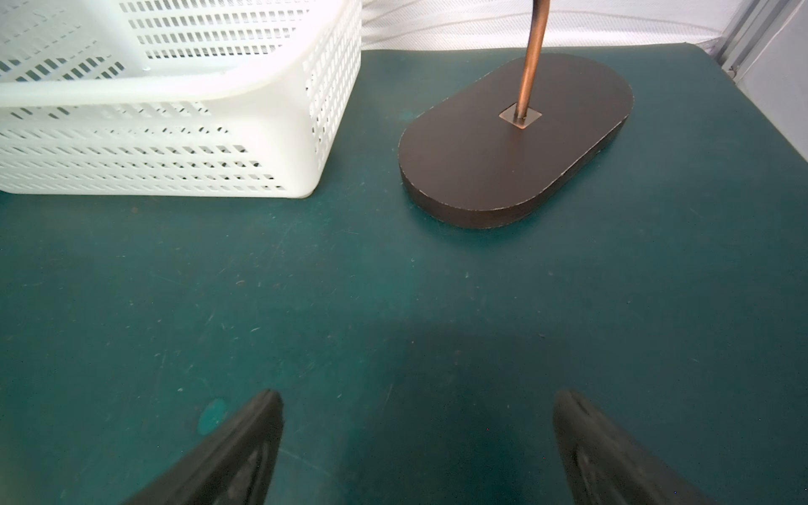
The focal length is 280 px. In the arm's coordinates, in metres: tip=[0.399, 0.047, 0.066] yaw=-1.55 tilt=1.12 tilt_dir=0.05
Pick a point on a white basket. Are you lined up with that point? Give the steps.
White basket: at (183, 97)
Spot straight below the gripper: (421, 436)
Gap right in the image ≈ -0.124 m
Gap up in the image ≈ 0.135 m
Image right, in the arm's axes = (cos(yaw), sin(yaw)) = (cos(-1.55), sin(-1.55)) = (0.021, -1.000)
Image up, in the arm's axes = (-sin(yaw), cos(yaw)) = (1.000, 0.021)
Move = gap right × image right + gap up × image up = -0.124 × (0.021, -1.000) + 0.135 × (1.000, 0.021) = (0.132, 0.127) m
New position = tip + move = (0.399, 0.047) + (0.132, 0.127) = (0.531, 0.174) m
Distance to move = √(0.132² + 0.127²) = 0.183 m
Lined up (within 0.02 m)? 0.183 ≥ 0.02, so no
